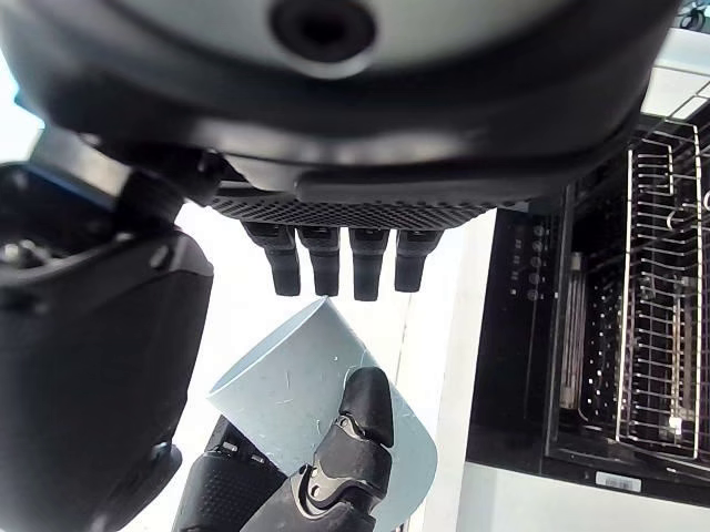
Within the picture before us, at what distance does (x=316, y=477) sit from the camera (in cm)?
13.9

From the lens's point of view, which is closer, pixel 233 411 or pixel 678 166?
pixel 233 411

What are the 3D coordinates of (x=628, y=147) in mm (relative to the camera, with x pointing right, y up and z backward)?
(426, 202, -518)

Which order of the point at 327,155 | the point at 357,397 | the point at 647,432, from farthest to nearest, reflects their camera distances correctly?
the point at 647,432, the point at 357,397, the point at 327,155

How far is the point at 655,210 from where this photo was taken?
48.6 cm

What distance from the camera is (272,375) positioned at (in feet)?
0.535

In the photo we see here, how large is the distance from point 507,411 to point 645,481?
15.7 centimetres

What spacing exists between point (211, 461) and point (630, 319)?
1.823ft

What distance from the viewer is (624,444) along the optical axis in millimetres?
434

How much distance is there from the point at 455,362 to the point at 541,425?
0.129 metres

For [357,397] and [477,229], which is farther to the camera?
[477,229]

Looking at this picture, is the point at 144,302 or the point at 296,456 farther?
the point at 296,456

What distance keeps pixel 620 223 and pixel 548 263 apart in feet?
0.560

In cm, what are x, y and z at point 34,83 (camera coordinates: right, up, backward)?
(-4.3, 2.6, -4.5)

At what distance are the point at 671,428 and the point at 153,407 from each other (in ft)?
2.003

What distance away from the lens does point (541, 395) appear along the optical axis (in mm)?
434

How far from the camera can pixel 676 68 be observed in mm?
562

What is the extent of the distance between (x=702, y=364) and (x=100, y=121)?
0.655 m

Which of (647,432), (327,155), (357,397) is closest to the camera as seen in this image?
(327,155)

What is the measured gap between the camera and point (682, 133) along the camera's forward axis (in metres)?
0.465

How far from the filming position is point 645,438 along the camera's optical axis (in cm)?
43.5

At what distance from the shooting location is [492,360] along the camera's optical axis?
0.441 metres

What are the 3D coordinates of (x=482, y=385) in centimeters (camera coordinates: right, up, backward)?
(16.7, -13.9, -43.6)
